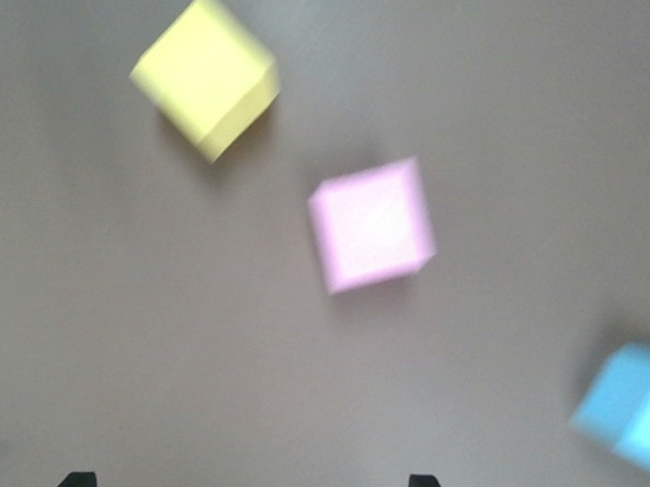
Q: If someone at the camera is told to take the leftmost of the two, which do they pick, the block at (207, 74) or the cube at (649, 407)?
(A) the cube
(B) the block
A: (B)
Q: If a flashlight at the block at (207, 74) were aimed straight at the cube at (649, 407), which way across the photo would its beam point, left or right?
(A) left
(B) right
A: (B)
